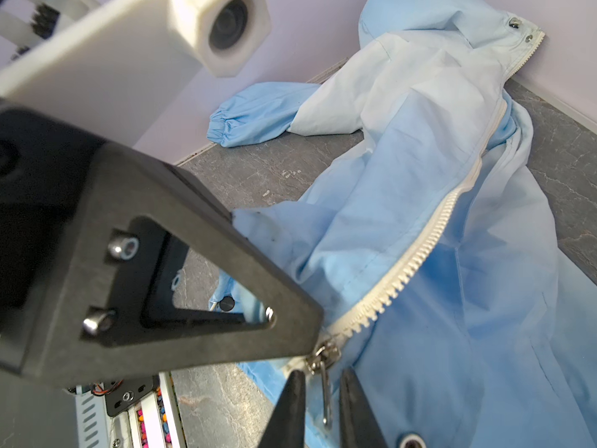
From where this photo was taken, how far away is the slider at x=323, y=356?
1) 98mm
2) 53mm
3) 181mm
1) 98mm
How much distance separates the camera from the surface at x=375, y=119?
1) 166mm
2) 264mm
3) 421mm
3) 421mm
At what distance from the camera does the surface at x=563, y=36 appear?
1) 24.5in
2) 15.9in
2) 15.9in
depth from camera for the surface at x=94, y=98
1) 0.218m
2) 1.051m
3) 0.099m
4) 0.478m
3) 0.099m
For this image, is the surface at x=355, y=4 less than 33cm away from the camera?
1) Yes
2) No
2) No
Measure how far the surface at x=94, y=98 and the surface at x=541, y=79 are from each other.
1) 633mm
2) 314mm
1) 633mm
